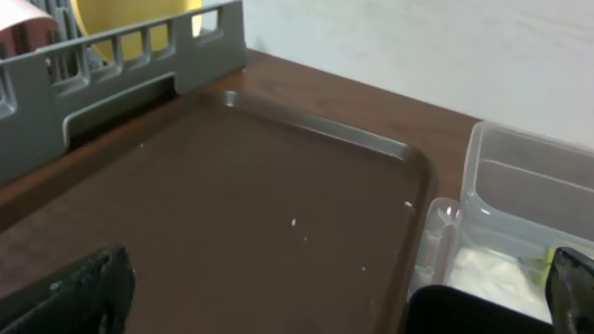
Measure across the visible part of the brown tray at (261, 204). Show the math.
Actual size: about 32.6 cm
Opposite edges: (9, 228), (420, 228)
Size in the image = 420 - 9 = 411 px
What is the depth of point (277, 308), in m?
0.28
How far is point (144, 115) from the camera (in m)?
0.47
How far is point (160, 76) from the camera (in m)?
0.49
